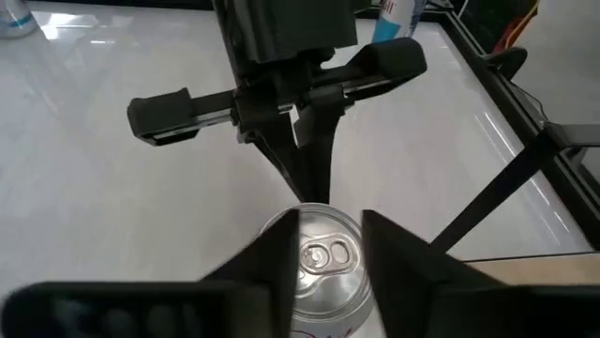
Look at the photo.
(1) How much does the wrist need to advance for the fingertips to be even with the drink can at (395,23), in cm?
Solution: The drink can at (395,23): 33.5 cm.
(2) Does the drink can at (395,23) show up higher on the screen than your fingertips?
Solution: Yes.
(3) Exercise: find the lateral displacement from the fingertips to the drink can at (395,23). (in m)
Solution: Maybe 0.106 m right.
